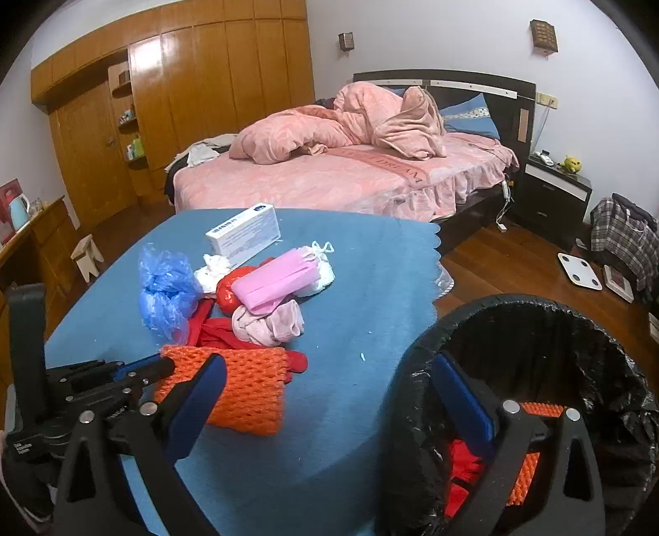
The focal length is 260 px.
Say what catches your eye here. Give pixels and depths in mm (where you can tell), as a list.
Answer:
- counter [329,413]: 170 mm
- bin [620,355]

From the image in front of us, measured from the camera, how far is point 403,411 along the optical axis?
0.477ft

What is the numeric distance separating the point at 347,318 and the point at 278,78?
3513 mm

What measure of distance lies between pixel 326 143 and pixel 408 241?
0.896m

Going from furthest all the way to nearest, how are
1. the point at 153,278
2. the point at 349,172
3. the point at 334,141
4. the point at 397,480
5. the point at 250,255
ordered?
the point at 334,141 > the point at 349,172 > the point at 250,255 > the point at 153,278 > the point at 397,480

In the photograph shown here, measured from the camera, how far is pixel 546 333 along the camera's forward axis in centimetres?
22.1

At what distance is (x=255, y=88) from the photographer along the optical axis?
2.512 m

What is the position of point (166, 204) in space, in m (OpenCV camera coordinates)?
(-1.779, -0.711, 2.322)

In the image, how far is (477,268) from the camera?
1060 millimetres

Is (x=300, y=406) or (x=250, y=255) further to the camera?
(x=250, y=255)

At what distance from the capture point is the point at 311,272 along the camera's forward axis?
0.785ft

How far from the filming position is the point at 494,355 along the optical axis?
235mm

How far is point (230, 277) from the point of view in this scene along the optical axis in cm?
25.1

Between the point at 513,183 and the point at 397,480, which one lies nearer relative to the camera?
the point at 397,480

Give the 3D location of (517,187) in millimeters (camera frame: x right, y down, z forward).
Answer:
(1212, -544, 1270)

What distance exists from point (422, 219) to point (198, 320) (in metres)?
0.804

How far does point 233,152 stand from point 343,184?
79.5cm

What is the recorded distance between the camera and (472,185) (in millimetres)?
1051
